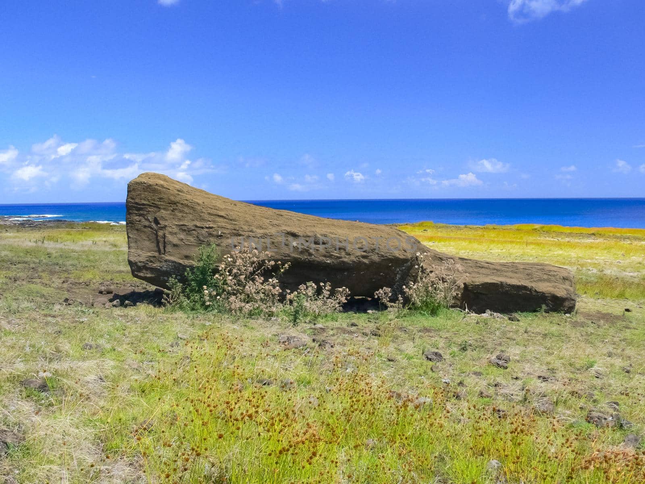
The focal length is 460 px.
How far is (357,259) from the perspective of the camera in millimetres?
10547

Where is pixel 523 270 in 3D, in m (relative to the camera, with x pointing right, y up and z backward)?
(5.19, -0.75, -12.02)

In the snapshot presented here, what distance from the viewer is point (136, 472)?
3371 mm

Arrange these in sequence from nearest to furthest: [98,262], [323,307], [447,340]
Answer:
1. [447,340]
2. [323,307]
3. [98,262]

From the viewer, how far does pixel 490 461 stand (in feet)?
12.2

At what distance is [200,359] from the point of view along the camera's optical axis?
5512mm

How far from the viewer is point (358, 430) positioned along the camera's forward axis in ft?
13.4

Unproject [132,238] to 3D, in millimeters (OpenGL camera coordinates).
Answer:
(-4236, 77, -10383)

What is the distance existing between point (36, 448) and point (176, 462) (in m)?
1.04

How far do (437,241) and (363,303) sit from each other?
25.9 m

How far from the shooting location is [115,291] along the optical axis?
12148 mm

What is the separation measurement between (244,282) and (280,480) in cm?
682

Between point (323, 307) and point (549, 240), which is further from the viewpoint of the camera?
point (549, 240)

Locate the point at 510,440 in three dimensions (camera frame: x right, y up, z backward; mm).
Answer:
(1592, -1674, -3928)

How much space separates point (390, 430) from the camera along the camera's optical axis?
163 inches

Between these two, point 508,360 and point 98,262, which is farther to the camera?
point 98,262

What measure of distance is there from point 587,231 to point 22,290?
182 feet

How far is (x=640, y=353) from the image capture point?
25.9ft

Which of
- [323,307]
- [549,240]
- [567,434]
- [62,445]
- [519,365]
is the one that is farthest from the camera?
[549,240]

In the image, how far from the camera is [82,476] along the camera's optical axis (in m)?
3.23

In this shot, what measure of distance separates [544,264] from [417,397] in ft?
30.8

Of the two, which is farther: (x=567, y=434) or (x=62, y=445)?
(x=567, y=434)

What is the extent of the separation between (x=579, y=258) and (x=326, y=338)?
21933mm
